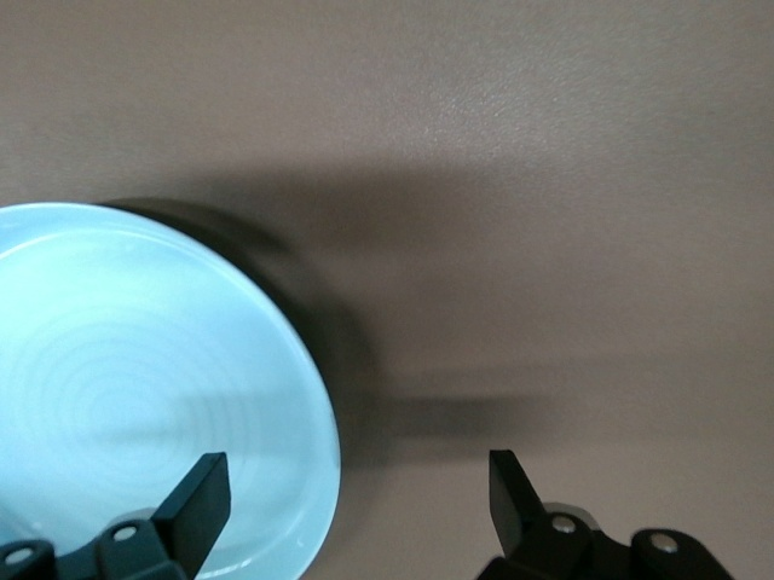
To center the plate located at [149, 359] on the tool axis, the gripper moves 9 centimeters to the left and 3 centimeters up.
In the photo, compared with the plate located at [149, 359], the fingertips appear lower.
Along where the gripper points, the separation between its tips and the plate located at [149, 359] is 3 centimeters.
